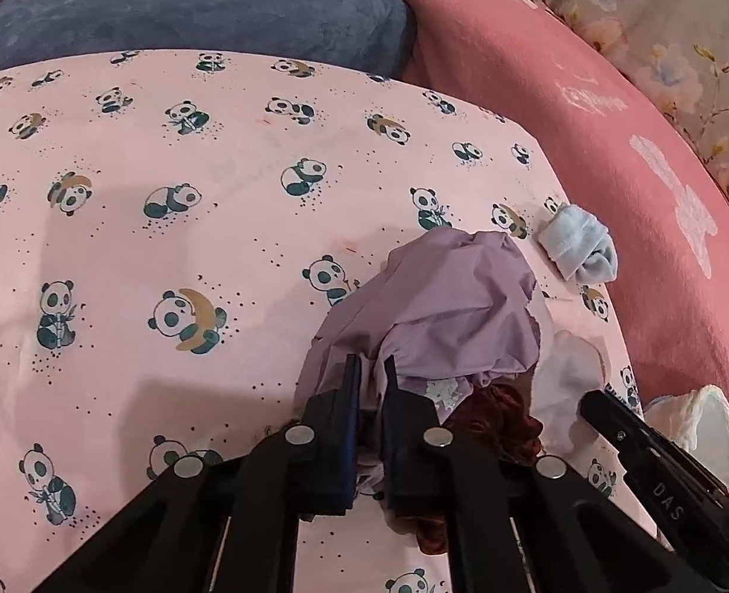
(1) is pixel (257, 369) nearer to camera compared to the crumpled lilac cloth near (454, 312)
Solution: No.
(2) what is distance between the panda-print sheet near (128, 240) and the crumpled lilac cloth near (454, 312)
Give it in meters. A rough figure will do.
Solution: Around 0.16 m.
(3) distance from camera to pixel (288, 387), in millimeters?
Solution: Around 156 mm.
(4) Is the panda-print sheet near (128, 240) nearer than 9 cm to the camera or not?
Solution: No.
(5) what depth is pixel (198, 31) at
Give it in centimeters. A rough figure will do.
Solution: Around 31 cm.
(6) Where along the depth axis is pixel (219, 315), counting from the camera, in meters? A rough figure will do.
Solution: Around 0.16 m.
